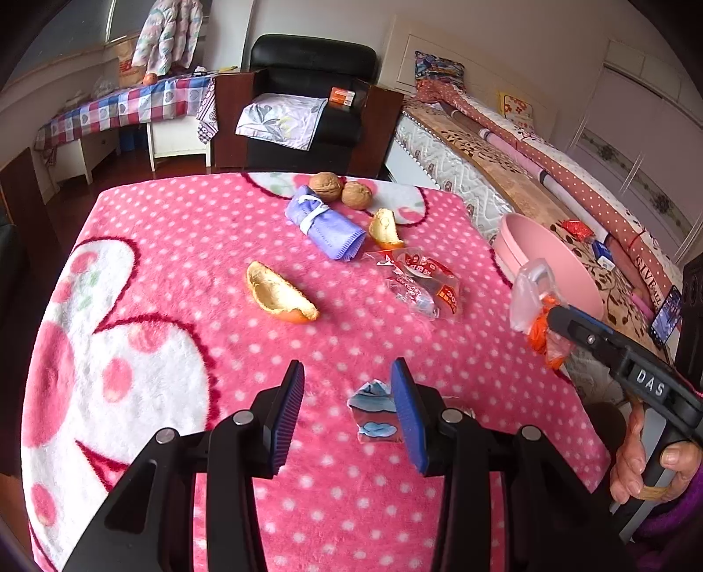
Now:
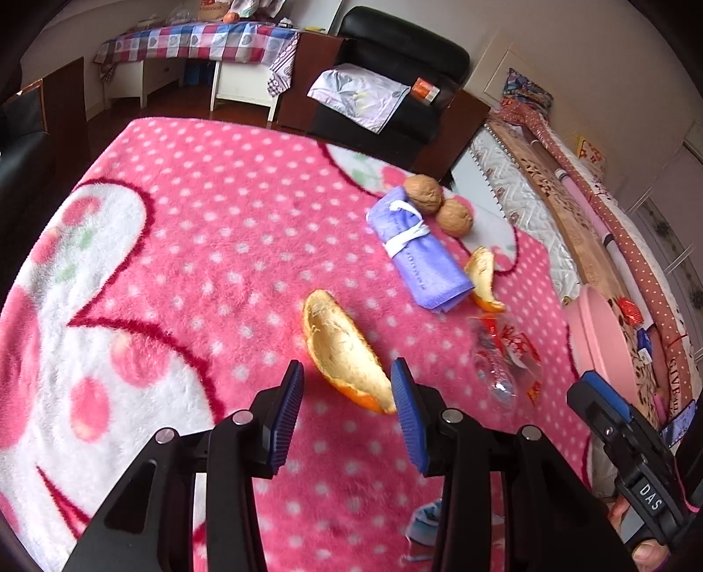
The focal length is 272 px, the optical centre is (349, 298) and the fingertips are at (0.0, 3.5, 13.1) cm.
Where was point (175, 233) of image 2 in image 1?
[157, 258]
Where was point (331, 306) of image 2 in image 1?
[263, 269]
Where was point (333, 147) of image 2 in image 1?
[254, 173]
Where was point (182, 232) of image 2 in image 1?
[162, 256]
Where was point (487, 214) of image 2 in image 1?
[393, 185]
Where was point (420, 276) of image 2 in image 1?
[326, 239]
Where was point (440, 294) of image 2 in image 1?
[342, 245]
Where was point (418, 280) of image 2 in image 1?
[326, 241]
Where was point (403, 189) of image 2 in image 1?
[306, 186]
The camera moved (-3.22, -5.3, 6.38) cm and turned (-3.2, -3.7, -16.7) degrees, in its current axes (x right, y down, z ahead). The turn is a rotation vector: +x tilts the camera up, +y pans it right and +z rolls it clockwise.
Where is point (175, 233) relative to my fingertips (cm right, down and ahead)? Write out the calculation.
Match in image 1: (157, 258)
Lens distortion: too large to triangulate
Depth by eye ≈ 13.9 cm
Right of the camera ≈ -10.7 cm
Down from the camera ≈ -4.0 cm
Offset = (right, down, depth) − fingertips = (-10.7, -4.0, 13.9) − (0.0, 3.5, 13.1) = (-10.7, -7.5, 0.8) cm
Between the fingers? no
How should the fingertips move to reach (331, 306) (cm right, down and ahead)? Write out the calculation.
Match in image 1: (263, 269)
Lens distortion: small
Without the rotation = (263, 269) rotated by (3.2, 3.7, 16.7) degrees = (295, 233)
Parallax in y = 233 − 306 = -73 px
Pixels from centre = 233 − 298 = -65 px
Depth = (focal length × move down − pixels from centre × move ahead) / parallax = (272 × (-5.3) − (-65) × 6.38) / (-73) = (-1441.6 − (-414.7)) / (-73) = -1026.9 / (-73) = 14.1 cm
Right of the camera = (x − centre x) × depth / focal length = (331 − 349) × 14.1 / 272 = -0.9 cm
Down from the camera = (y − centre y) × depth / focal length = (306 − 298) × 14.1 / 272 = 0.4 cm
Offset = (right, down, depth) − fingertips = (-0.9, 0.4, 14.1) − (0.0, 3.5, 13.1) = (-0.9, -3.1, 1.0) cm
Between the fingers? no
